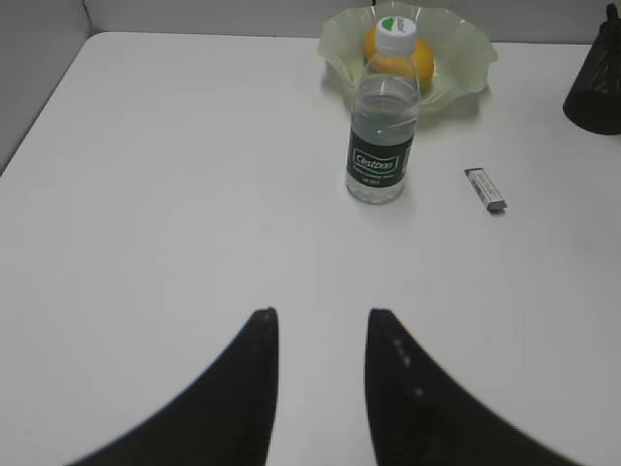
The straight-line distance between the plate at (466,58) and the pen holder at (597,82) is 15 cm.
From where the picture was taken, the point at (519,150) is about 54 cm away.
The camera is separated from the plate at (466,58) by 60 cm.
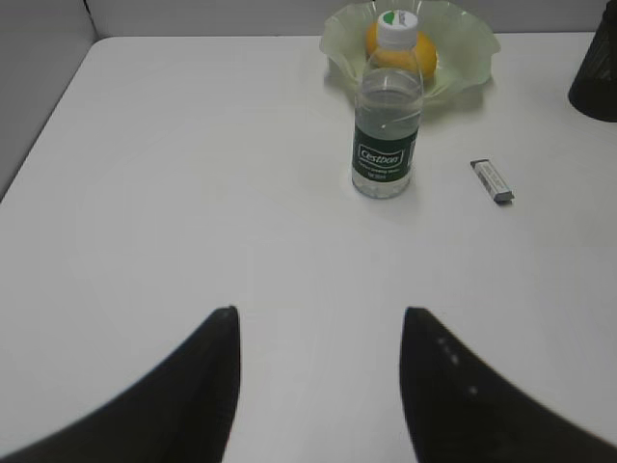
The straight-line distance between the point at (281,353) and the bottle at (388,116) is 21 cm.
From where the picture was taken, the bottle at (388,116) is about 40 cm away.
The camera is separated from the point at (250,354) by 37 cm.
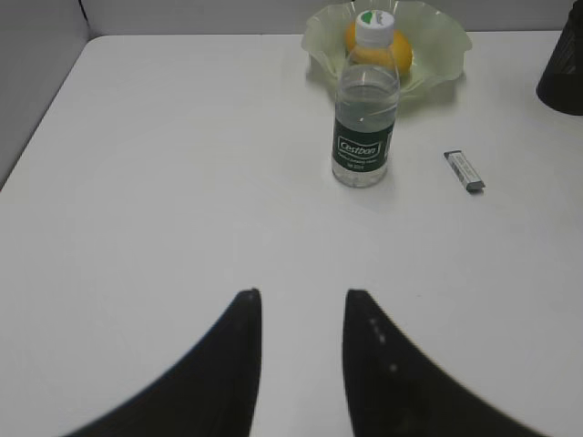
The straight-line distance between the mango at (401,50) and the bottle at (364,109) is 22 cm.
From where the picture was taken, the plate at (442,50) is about 60 cm away.
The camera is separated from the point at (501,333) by 37 cm.
